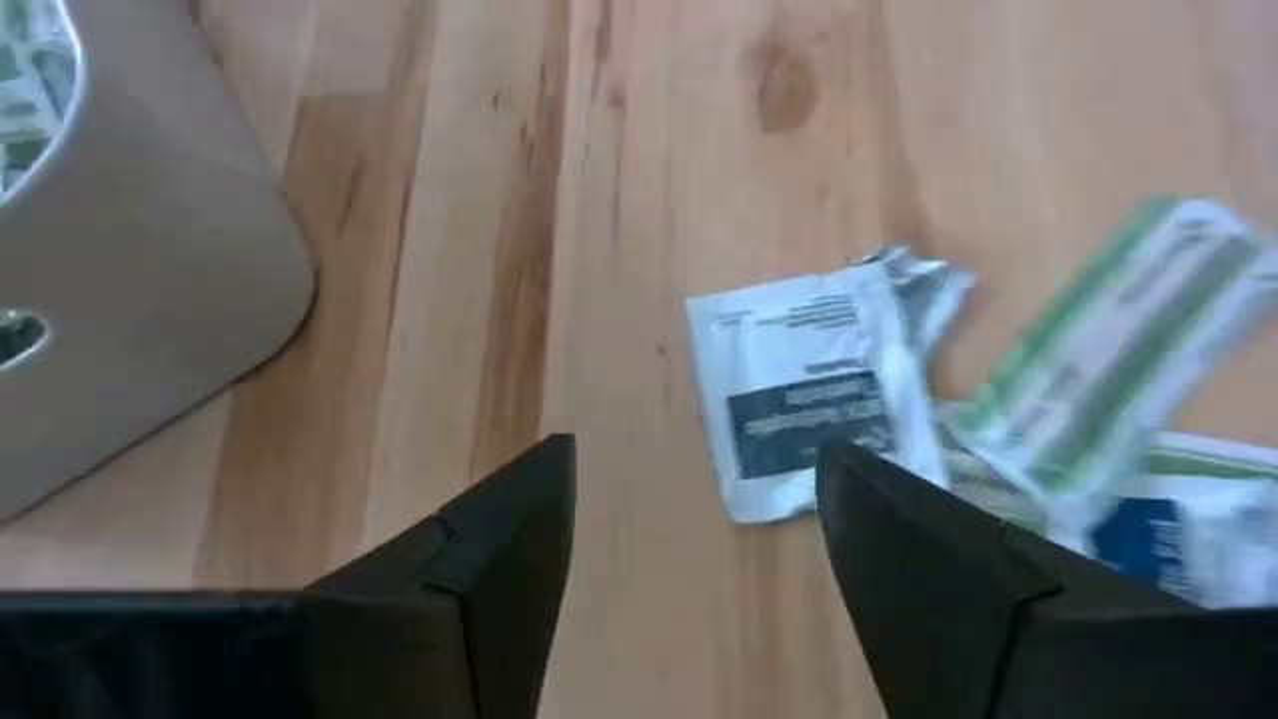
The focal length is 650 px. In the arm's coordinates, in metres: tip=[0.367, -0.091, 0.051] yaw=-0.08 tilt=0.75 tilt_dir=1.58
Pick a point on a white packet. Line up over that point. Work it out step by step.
White packet: at (801, 400)
Where the gripper would land: (706, 523)
Gap right in the picture: about 0.025 m
Gap up in the picture: about 0.028 m
Picture right, in the arm's axes = (cos(yaw), sin(yaw)) = (cos(-0.08), sin(-0.08)) = (0.997, -0.080)
Picture up, in the arm's axes = (-sin(yaw), cos(yaw)) = (0.080, 0.997)
Move = gap right * picture right + gap up * picture up = 0.025 * (0.997, -0.080) + 0.028 * (0.080, 0.997) = (0.027, 0.026) m
Target = tip + move = (0.367, -0.091) + (0.027, 0.026) = (0.394, -0.065) m
Length of the move = sqrt(0.027^2 + 0.026^2) = 0.037 m
Lined up before the move (within 0.02 m)? 0.037 >= 0.02, so no
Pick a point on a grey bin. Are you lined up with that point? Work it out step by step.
Grey bin: at (120, 300)
Where the gripper would land: (706, 523)
Gap right in the picture: about -0.115 m
Gap up in the picture: about 0.038 m
Picture right, in the arm's axes = (cos(yaw), sin(yaw)) = (cos(-0.08), sin(-0.08)) = (0.997, -0.080)
Picture up, in the arm's axes = (-sin(yaw), cos(yaw)) = (0.080, 0.997)
Move = gap right * picture right + gap up * picture up = -0.115 * (0.997, -0.080) + 0.038 * (0.080, 0.997) = (-0.112, 0.047) m
Target = tip + move = (0.367, -0.091) + (-0.112, 0.047) = (0.255, -0.044) m
Length of the move = sqrt((-0.112)^2 + 0.047^2) = 0.121 m
Lined up (within 0.02 m)? 0.121 >= 0.02, so no
